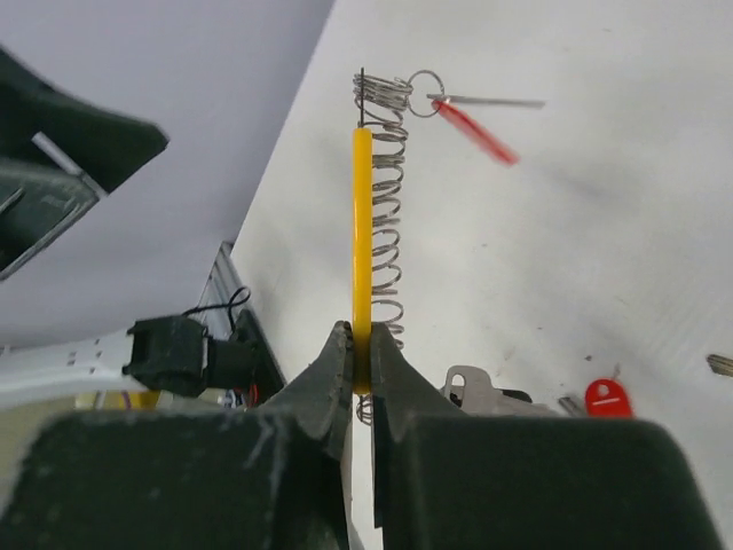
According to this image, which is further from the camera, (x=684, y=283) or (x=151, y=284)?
(x=151, y=284)

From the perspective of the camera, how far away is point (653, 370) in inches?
8.67

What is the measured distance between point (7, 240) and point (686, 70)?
1.191ft

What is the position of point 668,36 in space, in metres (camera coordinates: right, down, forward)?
(0.170, -0.137, 0.250)

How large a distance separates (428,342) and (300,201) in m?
0.314

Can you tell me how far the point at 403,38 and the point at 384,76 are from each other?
0.140 feet

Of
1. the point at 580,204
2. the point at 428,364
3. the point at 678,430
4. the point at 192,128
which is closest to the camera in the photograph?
the point at 678,430

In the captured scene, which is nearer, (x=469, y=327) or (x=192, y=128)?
(x=469, y=327)

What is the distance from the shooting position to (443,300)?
0.345m

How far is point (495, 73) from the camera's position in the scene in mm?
352

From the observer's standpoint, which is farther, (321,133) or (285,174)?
(285,174)

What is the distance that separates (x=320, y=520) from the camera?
0.054 meters

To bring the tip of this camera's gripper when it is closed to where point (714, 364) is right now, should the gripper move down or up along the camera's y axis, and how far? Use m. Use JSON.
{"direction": "down", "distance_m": 0.022}

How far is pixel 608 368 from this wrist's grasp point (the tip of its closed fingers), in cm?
16.0

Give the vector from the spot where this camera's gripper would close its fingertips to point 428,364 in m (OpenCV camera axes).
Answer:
(0.048, 0.049, 0.193)

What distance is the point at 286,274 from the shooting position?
57.5 centimetres

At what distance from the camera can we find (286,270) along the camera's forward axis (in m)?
0.577

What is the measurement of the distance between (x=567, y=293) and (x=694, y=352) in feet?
0.235

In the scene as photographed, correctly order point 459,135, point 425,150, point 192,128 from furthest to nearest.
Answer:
point 192,128, point 425,150, point 459,135

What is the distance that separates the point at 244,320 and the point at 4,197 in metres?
0.444

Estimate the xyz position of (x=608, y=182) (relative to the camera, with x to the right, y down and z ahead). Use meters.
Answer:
(0.141, -0.056, 0.259)

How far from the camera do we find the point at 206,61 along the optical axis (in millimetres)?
668

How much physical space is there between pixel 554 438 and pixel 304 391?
0.061 m

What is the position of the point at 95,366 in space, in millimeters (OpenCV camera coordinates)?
(-294, 95, 477)

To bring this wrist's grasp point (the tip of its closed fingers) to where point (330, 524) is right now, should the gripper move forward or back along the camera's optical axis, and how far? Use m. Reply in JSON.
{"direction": "back", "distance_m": 0.087}

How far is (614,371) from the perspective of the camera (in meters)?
0.235

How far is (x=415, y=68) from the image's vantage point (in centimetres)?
44.3
